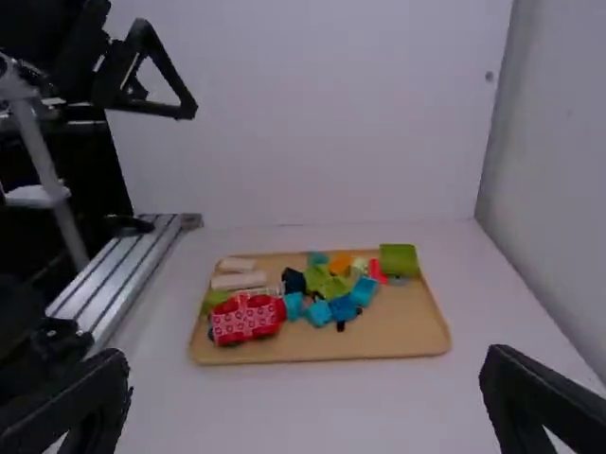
The breadth of the green block @ (399, 260) is about 0.06 m.
